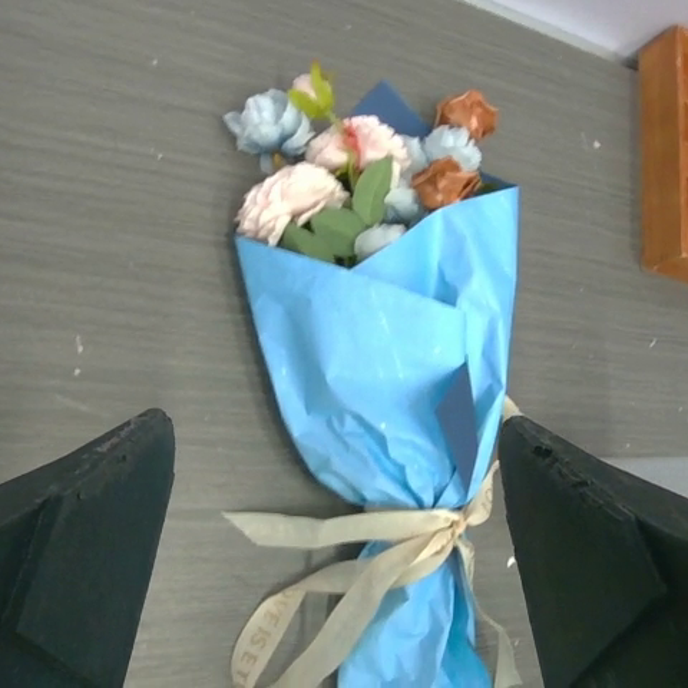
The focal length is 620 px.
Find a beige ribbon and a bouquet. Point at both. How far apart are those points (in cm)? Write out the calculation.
Beige ribbon: at (426, 531), depth: about 40.4 cm
Bouquet: at (376, 242), depth: about 42.1 cm
Difference across the image: about 19.3 cm
Depth difference = 42.1 - 40.4 = 1.7 cm
Distance = sqrt(difference across the image^2 + depth difference^2) = sqrt(19.3^2 + 1.7^2) = 19.4 cm
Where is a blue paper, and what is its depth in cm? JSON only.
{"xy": [383, 333], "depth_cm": 40.3}
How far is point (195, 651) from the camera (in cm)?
39.2
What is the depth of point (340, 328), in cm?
39.8
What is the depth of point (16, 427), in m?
0.370
